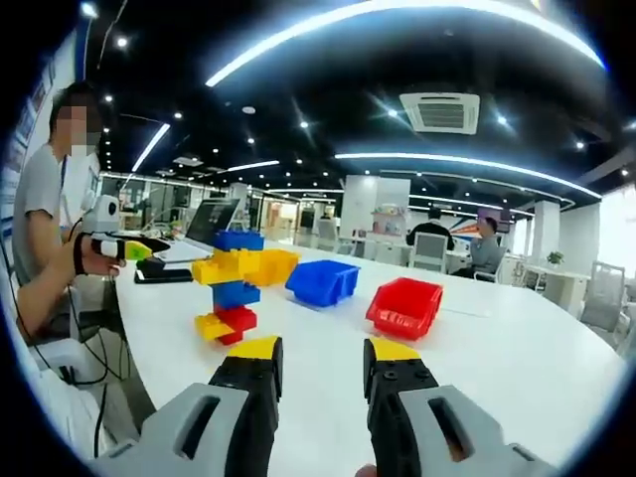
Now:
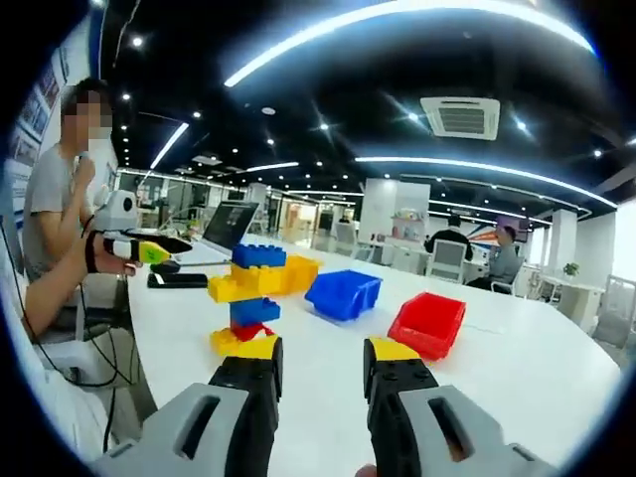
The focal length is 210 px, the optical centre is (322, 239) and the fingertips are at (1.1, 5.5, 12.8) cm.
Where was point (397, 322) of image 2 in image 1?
[373, 305]
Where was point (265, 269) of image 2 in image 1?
[244, 251]
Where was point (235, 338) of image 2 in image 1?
[218, 321]
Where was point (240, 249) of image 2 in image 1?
[222, 236]
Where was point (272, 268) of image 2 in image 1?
[251, 251]
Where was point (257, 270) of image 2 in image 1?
[237, 253]
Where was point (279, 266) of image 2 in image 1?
[258, 250]
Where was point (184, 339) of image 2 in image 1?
[172, 328]
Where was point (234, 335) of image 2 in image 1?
[217, 318]
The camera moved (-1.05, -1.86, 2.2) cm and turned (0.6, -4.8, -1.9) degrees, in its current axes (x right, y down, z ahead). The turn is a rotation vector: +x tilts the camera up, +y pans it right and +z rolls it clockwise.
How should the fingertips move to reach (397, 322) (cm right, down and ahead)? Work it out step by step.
Same point in image 1: (373, 305)
Lens distortion: too large to triangulate
Depth by eye ≈ 32.7 cm
Right of the camera ≈ 12.8 cm
Down from the camera ≈ 14.3 cm
Offset = (right, down, depth) - fingertips = (12.8, 14.3, 32.7) - (1.1, 5.5, 12.8) = (11.7, 8.8, 19.9) cm
Would the fingertips close on that exact spot? no
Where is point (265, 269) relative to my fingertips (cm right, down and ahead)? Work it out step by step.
Same point in image 1: (244, 251)
Lens distortion: small
Corrected for the turn = (244, 251) rotated by (-0.6, 4.8, 1.9) degrees = (263, 251)
Disparity in y = 251 - 269 = -18 px
Pixels from centre = 251 - 239 = 12 px
Depth = (focal length × move down - pixels from centre × move ahead) / disparity = (210 × (-1.86) - 12 × 2.2) / (-18) = (-390.6 - 26.4) / (-18) = -417 / (-18) = 23.2 cm
Right of the camera ≈ -6.6 cm
Down from the camera ≈ 3.4 cm
Offset = (right, down, depth) - fingertips = (-6.6, 3.4, 23.2) - (1.1, 5.5, 12.8) = (-7.7, -2.1, 10.4) cm
Would the fingertips close on that exact spot? no
